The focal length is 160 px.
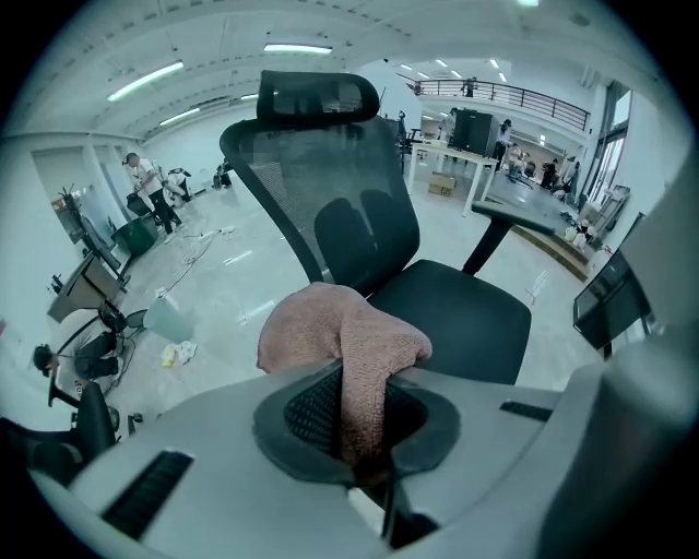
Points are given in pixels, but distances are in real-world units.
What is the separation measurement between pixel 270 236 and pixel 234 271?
0.580m

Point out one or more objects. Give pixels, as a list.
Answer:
- mesh backrest (328,207)

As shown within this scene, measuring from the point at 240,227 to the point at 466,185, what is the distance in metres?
4.109

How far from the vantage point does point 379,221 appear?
1.701 feet

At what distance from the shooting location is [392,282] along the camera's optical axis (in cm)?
58.6

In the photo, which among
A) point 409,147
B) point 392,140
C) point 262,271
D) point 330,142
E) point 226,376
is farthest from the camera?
point 409,147

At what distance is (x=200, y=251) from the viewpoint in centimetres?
164.9

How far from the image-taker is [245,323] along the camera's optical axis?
1.012 meters

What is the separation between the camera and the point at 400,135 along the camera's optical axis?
294.6cm

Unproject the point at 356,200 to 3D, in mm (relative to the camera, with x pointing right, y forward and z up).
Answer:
(18, 462, 236)

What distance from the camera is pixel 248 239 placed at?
1.723 metres

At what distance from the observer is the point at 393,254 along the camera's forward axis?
581mm

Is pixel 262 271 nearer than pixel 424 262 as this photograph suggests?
No

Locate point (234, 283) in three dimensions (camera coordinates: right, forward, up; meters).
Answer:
(-1.012, 1.270, -0.032)

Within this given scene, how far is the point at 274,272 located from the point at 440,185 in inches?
107.86

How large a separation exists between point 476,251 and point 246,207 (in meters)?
3.117

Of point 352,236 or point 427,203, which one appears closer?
point 352,236

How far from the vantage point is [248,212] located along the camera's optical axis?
2.300m
